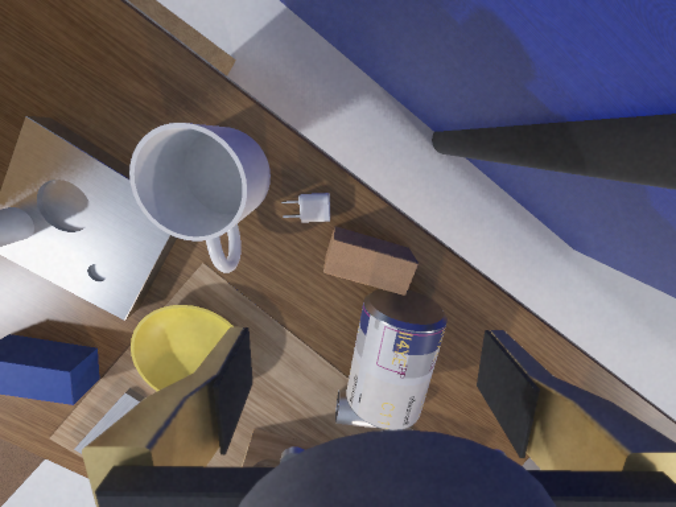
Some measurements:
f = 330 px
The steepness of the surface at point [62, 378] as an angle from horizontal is 1°.
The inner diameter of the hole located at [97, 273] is 17 mm.
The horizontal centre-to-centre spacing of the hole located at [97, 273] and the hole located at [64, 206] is 62 mm.
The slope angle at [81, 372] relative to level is 90°.
